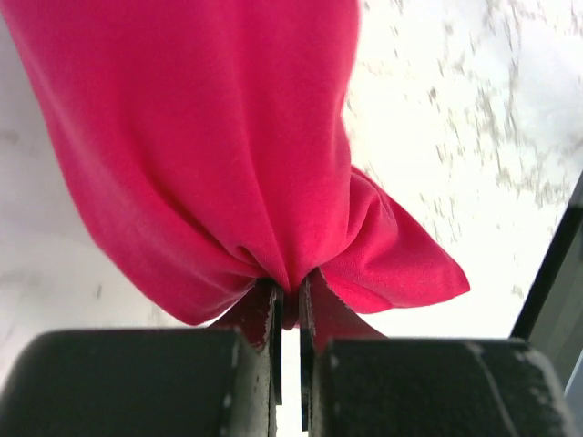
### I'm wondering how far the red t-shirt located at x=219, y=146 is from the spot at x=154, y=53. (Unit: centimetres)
4.2 centimetres

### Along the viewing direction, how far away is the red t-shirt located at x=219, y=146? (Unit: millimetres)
127 millimetres

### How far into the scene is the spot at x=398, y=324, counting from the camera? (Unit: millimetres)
288 millimetres

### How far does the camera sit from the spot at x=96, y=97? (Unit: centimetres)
12.6 centimetres

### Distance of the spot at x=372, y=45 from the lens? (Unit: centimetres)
23.4 centimetres

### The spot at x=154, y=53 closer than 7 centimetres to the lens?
nope

